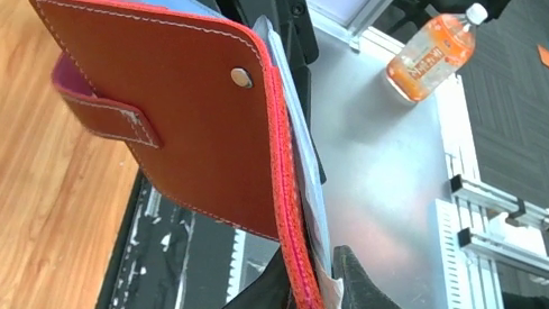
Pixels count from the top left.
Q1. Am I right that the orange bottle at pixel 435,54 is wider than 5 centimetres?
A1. Yes.

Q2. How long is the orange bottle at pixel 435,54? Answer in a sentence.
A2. It comes to about 20.4 centimetres.

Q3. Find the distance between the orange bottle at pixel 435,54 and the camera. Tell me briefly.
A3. Approximately 83.3 centimetres.

